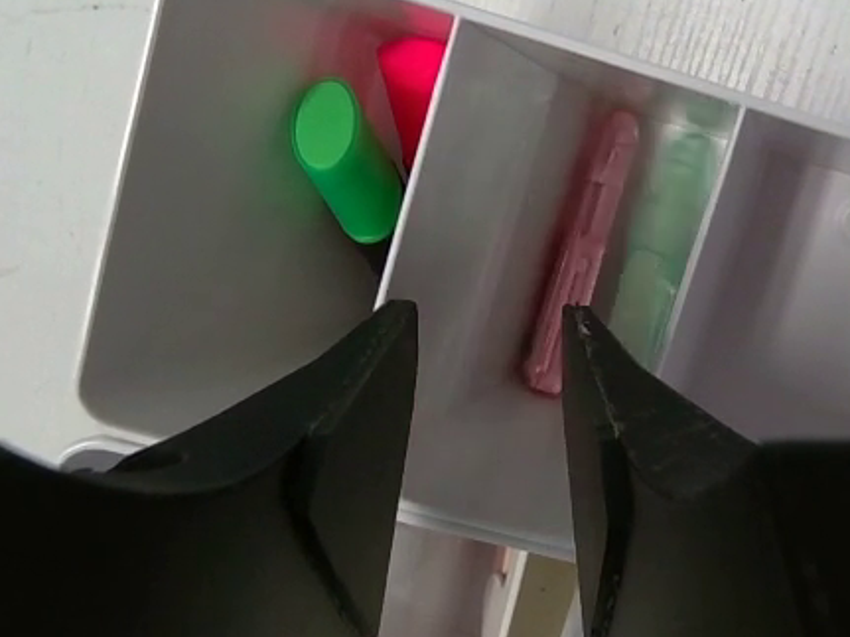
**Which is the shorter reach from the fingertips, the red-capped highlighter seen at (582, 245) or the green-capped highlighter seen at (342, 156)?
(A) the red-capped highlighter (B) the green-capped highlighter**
B

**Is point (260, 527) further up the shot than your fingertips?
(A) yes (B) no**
B

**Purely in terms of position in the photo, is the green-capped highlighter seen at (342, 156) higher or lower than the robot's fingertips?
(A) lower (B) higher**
B

